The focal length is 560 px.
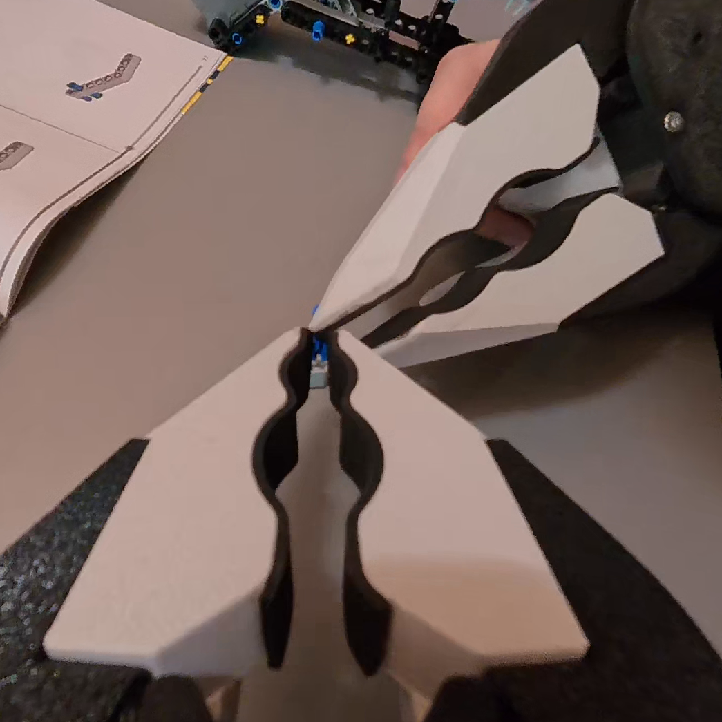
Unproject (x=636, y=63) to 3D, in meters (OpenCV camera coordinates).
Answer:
(0.073, -0.079, 0.162)

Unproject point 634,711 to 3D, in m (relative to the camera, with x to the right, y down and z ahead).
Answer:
(0.029, 0.037, 0.059)

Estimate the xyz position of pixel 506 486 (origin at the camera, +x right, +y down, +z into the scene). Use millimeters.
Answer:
(22, 20, 88)

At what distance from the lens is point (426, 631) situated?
65 mm

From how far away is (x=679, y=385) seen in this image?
0.253 metres

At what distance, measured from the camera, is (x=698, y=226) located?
17.8 cm

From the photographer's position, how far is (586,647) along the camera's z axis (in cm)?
6.5

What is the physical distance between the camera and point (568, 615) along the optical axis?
0.224ft

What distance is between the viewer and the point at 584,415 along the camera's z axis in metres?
0.230

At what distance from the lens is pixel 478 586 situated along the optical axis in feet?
0.234

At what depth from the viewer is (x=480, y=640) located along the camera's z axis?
0.065m

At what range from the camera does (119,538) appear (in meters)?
0.074
